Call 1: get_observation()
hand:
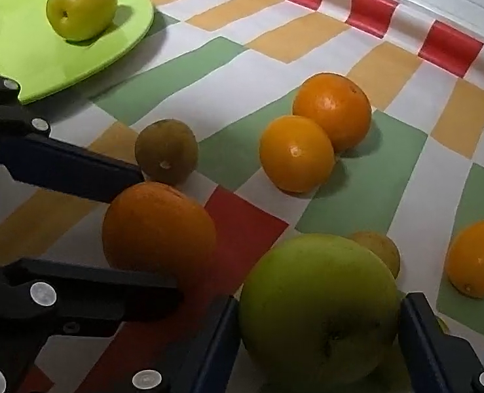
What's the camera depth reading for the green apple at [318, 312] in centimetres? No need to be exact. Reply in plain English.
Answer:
The estimated depth of the green apple at [318, 312] from the camera is 10 centimetres.
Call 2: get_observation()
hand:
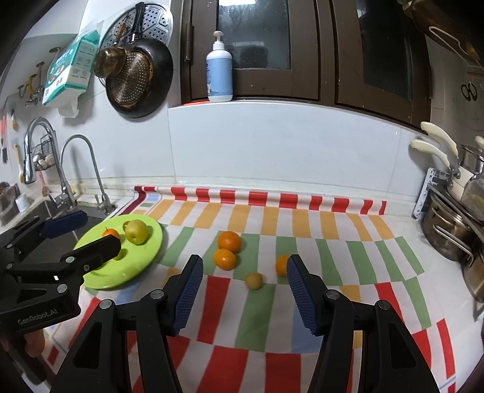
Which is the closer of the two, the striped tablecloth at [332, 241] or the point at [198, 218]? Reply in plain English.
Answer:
For the striped tablecloth at [332, 241] versus the point at [198, 218], closer to the camera is the striped tablecloth at [332, 241].
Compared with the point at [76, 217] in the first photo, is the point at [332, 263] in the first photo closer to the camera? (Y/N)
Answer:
Y
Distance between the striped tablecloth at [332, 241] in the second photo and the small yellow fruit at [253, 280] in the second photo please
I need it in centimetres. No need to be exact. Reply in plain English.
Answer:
The actual distance between the striped tablecloth at [332, 241] in the second photo and the small yellow fruit at [253, 280] in the second photo is close to 19 centimetres.
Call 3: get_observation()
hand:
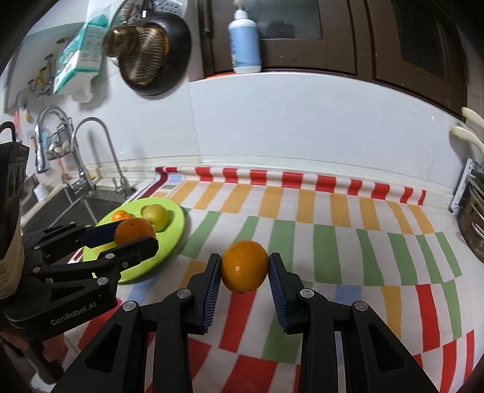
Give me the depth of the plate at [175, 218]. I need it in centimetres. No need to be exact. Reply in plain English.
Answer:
The distance between the lens and the plate at [175, 218] is 32 centimetres.
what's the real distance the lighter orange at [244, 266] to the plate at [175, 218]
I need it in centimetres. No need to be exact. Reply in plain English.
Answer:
The direct distance between the lighter orange at [244, 266] and the plate at [175, 218] works out to 25 centimetres.
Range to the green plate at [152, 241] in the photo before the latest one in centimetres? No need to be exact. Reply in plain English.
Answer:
The range from the camera to the green plate at [152, 241] in the photo before the latest one is 32 centimetres.
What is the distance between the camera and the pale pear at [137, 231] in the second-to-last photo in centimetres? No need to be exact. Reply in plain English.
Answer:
The camera sees the pale pear at [137, 231] in the second-to-last photo at a depth of 31 centimetres.
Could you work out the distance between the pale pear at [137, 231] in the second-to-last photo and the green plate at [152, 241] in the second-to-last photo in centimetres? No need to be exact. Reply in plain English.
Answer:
Taking depth into account, the pale pear at [137, 231] in the second-to-last photo and the green plate at [152, 241] in the second-to-last photo are 3 centimetres apart.
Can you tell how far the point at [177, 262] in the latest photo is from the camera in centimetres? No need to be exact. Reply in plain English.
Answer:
Relative to the camera, the point at [177, 262] in the latest photo sits at a depth of 26 centimetres.
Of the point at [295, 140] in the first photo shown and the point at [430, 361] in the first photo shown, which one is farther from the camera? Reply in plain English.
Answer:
Comparing how far the point at [430, 361] in the first photo shown and the point at [295, 140] in the first photo shown are from the camera, the farther is the point at [295, 140] in the first photo shown.
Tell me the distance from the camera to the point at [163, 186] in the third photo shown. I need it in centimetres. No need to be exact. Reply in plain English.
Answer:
From where the picture was taken, the point at [163, 186] in the third photo shown is about 46 centimetres away.
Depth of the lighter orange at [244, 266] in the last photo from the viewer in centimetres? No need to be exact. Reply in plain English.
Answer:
The z-distance from the camera to the lighter orange at [244, 266] in the last photo is 10 centimetres.
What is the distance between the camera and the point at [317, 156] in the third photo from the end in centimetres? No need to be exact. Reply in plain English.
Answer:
From the lens, the point at [317, 156] in the third photo from the end is about 17 centimetres away.
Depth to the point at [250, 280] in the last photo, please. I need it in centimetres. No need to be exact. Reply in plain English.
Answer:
The point at [250, 280] in the last photo appears at a camera distance of 10 centimetres.
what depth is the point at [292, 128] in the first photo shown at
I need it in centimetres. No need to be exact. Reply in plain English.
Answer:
The photo places the point at [292, 128] in the first photo shown at a depth of 18 centimetres.
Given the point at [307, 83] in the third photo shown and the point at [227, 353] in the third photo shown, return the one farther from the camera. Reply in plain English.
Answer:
From the camera's viewpoint, the farther of the point at [307, 83] in the third photo shown and the point at [227, 353] in the third photo shown is the point at [307, 83] in the third photo shown.
